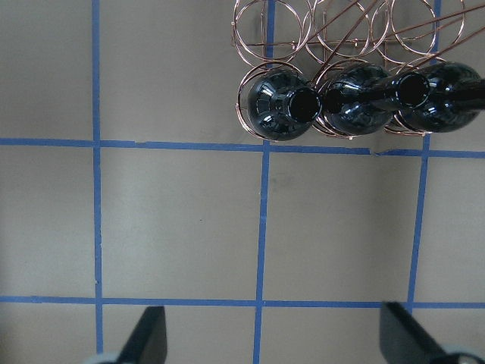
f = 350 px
Across and up/down, how far is the bottles at (283, 107) from where the TCP is pointing? Reply in plain English.
Answer:
Go 0.7 inches to the right and 4.2 inches up.
Camera distance of the basket at (264, 31)? Reply in plain English.
Answer:
About 19.3 inches.
